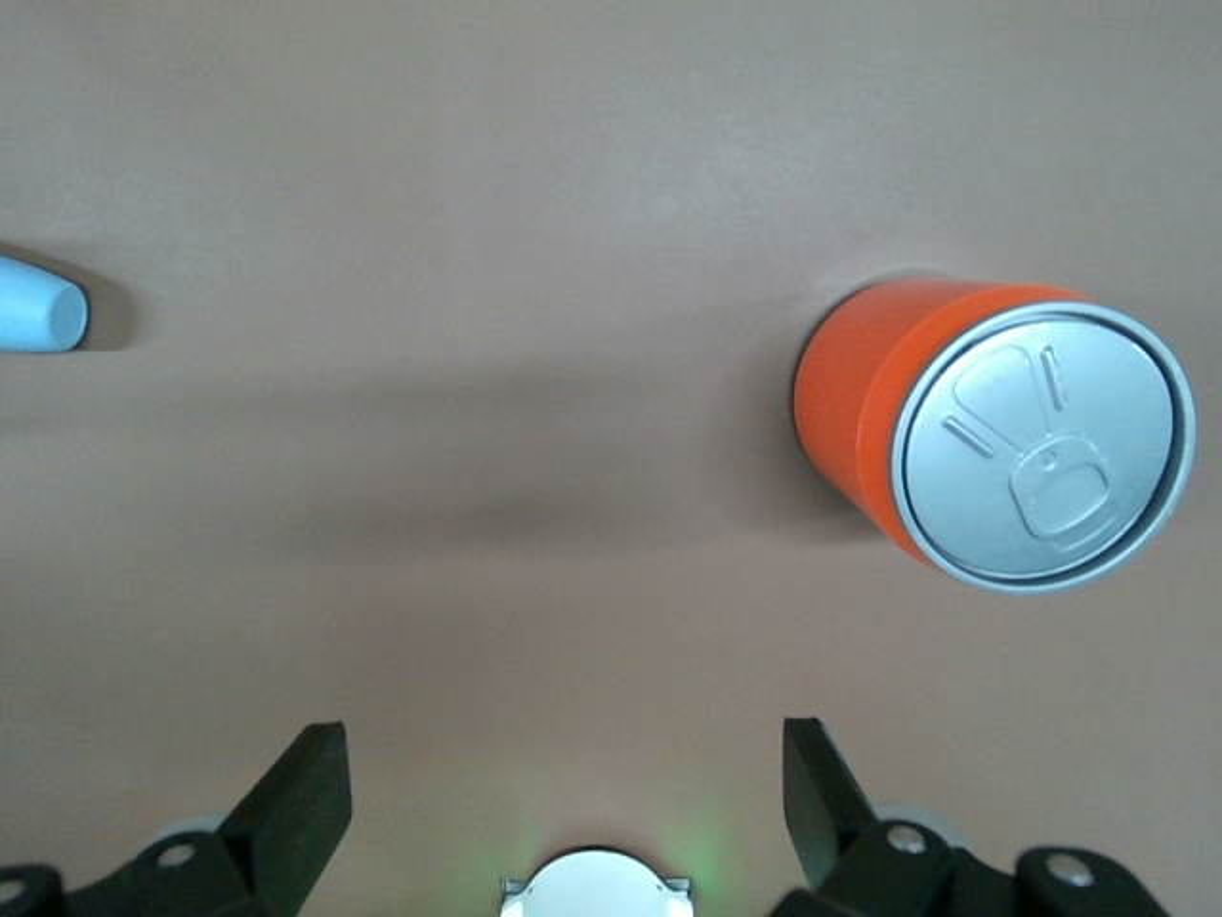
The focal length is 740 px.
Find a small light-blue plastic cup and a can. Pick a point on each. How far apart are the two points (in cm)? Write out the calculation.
Small light-blue plastic cup: pixel (44, 310), depth ~ 53.6 cm
Can: pixel (1007, 425), depth ~ 39.3 cm
Offset across the image ~ 63.4 cm
Depth offset = 53.6 - 39.3 = 14.3 cm
Distance = sqrt(offset across the image**2 + depth offset**2) = sqrt(63.4**2 + 14.3**2) = 65.0 cm
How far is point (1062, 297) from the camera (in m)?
0.38
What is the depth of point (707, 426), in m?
0.60
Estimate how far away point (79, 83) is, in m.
0.54
